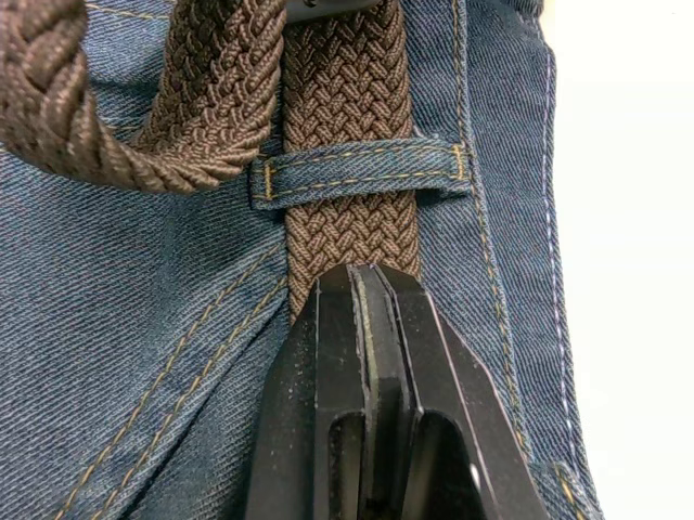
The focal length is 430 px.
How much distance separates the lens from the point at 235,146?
7.8cm

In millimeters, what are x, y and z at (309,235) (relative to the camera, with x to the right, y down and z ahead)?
(-8, -5, 98)

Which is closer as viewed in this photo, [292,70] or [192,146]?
[192,146]

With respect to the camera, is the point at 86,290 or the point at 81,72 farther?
the point at 86,290

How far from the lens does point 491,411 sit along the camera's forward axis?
57mm

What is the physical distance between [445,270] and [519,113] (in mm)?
55

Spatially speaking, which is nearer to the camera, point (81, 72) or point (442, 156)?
point (81, 72)

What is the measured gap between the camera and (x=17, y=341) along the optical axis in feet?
0.287

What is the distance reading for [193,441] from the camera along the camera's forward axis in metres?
0.085

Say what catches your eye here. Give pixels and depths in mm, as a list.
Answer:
- belt (354, 108): 100 mm

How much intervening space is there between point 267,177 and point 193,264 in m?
0.027

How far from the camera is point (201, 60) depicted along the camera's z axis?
2.98 inches

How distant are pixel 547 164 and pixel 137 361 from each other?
116 millimetres

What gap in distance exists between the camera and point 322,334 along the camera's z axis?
2.57 inches

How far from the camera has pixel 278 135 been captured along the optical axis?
0.349 feet

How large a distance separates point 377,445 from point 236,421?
35 millimetres

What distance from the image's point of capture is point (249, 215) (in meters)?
0.102

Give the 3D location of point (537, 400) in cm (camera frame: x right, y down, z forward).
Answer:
(4.4, 3.2, 9.7)
